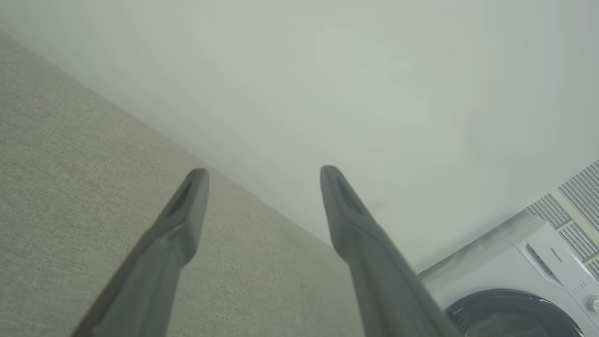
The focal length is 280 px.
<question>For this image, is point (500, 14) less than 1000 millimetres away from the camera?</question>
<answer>yep</answer>
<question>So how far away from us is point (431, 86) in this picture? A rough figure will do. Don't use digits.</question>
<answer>seven hundred twenty-seven millimetres</answer>
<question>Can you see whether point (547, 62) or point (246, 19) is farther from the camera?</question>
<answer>point (547, 62)</answer>
